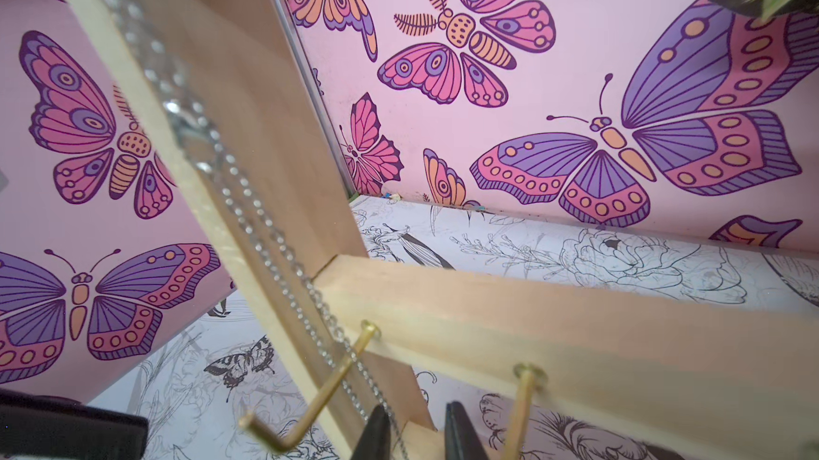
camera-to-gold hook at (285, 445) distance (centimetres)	6.8
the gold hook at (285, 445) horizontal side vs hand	left
